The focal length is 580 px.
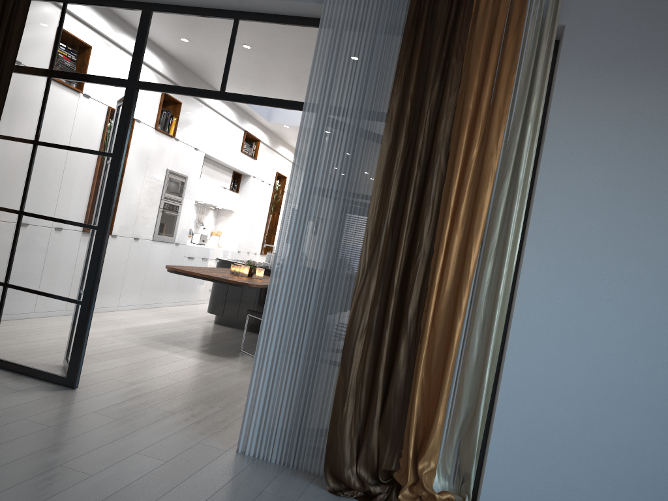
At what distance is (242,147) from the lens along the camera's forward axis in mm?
10148

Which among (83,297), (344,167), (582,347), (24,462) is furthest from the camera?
(83,297)

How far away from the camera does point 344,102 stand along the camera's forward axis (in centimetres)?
338

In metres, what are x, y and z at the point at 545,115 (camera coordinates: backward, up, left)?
(-3.36, 0.69, -1.23)

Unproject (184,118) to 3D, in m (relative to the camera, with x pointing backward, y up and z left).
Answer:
(-8.15, 1.65, 2.10)

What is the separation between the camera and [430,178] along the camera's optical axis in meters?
3.15

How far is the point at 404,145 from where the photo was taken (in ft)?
10.4

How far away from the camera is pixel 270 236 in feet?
41.4

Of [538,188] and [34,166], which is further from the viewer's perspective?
[34,166]

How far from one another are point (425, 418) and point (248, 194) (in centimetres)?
822

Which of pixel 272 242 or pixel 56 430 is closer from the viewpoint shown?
pixel 56 430

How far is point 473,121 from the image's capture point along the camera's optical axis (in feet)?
10.4

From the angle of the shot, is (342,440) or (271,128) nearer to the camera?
(342,440)

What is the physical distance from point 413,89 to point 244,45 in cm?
130

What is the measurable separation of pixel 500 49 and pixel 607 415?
2023 millimetres

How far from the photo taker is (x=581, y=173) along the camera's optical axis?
3.09 meters

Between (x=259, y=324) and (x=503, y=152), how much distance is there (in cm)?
512

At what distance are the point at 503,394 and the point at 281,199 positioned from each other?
9.89 metres

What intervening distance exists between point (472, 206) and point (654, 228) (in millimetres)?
926

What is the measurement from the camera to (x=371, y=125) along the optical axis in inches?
131

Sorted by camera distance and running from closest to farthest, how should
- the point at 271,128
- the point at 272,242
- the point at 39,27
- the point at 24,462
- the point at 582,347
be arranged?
1. the point at 24,462
2. the point at 582,347
3. the point at 39,27
4. the point at 271,128
5. the point at 272,242

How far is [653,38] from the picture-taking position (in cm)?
306

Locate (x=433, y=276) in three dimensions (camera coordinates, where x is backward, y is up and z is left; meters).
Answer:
(-3.08, -0.22, -0.53)
